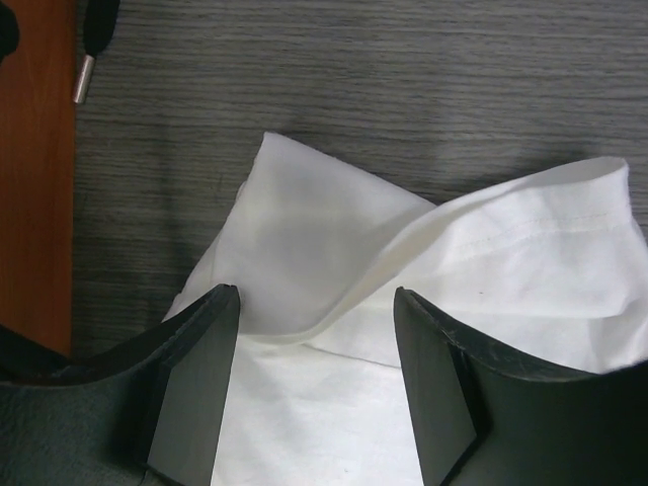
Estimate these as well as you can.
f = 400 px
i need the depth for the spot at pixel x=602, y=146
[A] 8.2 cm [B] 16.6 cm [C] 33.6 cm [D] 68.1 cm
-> [B]
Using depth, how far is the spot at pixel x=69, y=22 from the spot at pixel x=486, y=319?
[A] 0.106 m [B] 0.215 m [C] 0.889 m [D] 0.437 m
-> [B]
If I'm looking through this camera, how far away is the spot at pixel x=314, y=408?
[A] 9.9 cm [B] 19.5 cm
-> [B]
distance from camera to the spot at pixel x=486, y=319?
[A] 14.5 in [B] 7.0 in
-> [B]
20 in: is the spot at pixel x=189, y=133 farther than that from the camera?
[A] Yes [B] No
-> [B]
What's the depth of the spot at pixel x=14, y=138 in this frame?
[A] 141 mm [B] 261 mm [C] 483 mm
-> [A]
